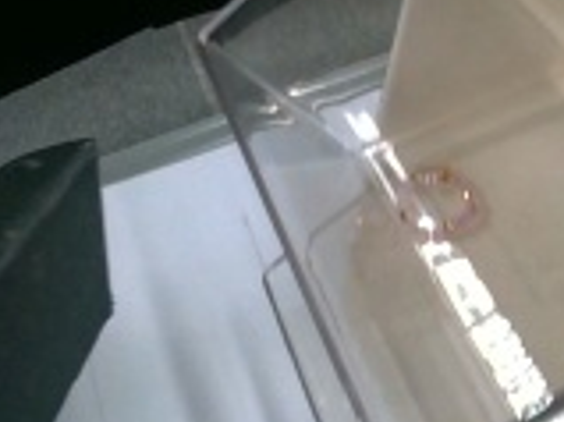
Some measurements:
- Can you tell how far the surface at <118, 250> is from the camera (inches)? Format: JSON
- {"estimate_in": 16.1}
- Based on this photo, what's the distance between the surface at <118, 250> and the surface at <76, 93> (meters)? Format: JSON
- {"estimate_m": 0.927}
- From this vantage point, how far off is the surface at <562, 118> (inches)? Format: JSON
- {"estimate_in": 10.1}
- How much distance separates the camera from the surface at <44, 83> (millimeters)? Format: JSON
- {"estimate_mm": 1284}
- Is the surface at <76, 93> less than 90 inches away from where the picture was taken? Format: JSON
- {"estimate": true}
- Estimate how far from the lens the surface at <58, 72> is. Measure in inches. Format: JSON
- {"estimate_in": 48.7}
